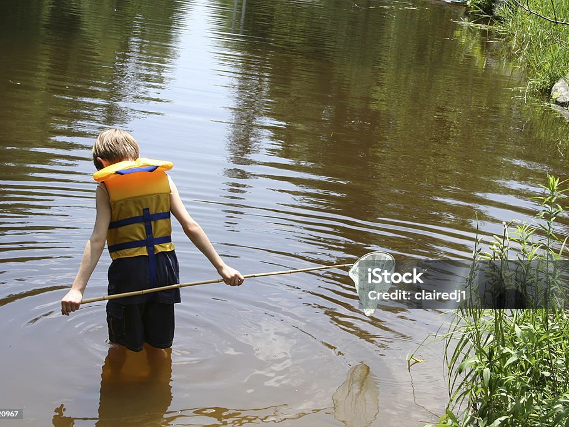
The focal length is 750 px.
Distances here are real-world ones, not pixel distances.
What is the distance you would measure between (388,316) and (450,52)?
17.6 metres

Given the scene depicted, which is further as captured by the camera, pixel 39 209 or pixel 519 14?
pixel 519 14

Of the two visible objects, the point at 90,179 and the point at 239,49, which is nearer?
the point at 90,179

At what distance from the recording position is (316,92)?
585 inches

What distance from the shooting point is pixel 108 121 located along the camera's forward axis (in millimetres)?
11175

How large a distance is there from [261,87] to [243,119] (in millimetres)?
2785

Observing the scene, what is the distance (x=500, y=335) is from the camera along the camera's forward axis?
412 centimetres

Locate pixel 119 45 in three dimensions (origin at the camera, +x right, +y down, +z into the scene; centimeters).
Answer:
(-395, -401, 1799)

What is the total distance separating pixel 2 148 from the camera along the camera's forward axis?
30.2ft

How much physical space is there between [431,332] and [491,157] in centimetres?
589

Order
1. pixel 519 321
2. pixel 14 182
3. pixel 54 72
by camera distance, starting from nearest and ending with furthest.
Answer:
pixel 519 321 < pixel 14 182 < pixel 54 72

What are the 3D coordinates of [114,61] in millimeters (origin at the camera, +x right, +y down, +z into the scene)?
(-3616, -3232, 15988)

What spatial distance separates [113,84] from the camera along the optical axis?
45.4ft

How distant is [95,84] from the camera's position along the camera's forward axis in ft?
45.0

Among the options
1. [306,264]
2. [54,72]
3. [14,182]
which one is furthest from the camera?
[54,72]

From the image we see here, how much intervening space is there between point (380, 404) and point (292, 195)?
4.21m

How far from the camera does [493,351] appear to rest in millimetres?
4104

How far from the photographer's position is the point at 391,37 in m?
24.7

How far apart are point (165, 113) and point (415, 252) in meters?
6.17

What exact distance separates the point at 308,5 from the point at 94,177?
30563 millimetres

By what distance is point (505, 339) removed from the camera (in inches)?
166

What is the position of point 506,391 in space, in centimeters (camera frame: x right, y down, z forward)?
(119, 95, 399)

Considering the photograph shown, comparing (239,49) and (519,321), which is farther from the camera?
(239,49)
